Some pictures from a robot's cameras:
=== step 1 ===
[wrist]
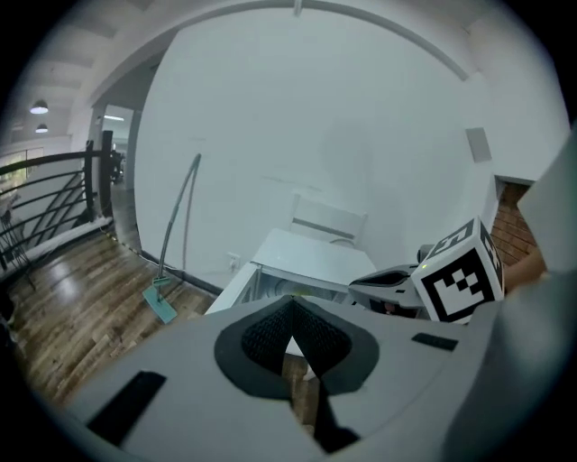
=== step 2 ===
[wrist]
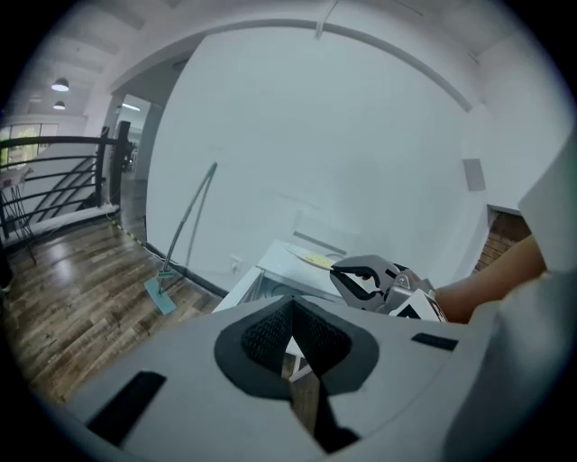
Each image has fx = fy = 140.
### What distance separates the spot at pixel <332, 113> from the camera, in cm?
54.7cm

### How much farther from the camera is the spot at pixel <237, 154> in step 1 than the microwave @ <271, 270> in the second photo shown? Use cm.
13.7cm

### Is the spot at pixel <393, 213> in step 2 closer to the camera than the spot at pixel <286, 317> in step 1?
No

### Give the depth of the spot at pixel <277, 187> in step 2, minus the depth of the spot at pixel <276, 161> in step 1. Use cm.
11.1cm

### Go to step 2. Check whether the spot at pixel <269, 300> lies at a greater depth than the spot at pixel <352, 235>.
No

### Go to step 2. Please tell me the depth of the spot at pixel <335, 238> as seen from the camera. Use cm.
68.8cm

